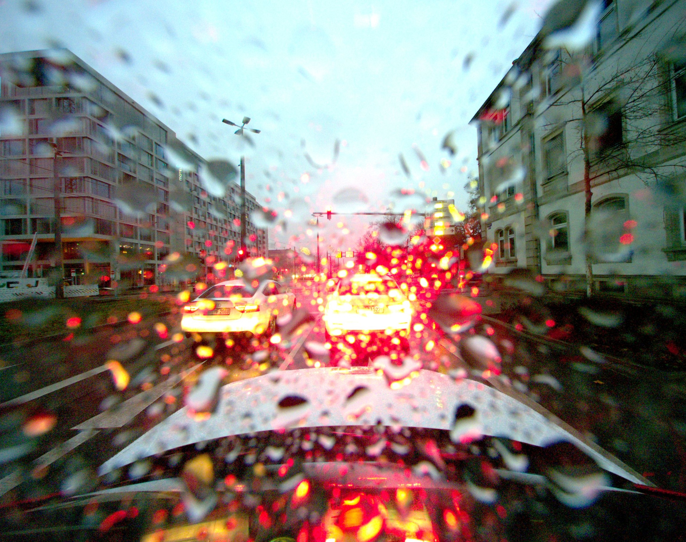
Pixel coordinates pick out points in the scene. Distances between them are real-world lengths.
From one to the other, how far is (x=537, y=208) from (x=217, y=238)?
7701 cm

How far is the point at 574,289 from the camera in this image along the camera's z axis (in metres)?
11.2

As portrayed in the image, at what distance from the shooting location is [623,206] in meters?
8.98

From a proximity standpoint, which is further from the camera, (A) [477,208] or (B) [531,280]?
(A) [477,208]

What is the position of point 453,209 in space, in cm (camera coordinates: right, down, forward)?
(659, -370, 1600)

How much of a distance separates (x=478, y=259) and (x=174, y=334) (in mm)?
15541

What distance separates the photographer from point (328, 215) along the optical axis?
17325 millimetres

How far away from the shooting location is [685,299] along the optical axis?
292 inches

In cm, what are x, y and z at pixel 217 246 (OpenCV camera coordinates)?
(-3738, -639, 7365)

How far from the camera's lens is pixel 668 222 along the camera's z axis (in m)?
7.78

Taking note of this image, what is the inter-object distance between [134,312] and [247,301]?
315 inches

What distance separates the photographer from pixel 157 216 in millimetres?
54139

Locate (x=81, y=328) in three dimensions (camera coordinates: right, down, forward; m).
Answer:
(-7.06, 1.55, 6.79)

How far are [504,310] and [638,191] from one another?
625 cm

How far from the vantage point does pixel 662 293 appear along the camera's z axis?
7949 millimetres

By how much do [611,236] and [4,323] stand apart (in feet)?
74.3

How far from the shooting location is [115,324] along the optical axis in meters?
7.72

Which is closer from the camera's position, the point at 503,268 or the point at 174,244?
the point at 503,268

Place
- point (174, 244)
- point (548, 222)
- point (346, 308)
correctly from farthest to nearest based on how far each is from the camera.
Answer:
1. point (174, 244)
2. point (548, 222)
3. point (346, 308)

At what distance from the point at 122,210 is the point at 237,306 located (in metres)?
57.2

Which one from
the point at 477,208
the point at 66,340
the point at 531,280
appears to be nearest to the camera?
the point at 66,340

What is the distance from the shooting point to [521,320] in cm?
685

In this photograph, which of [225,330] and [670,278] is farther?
[670,278]
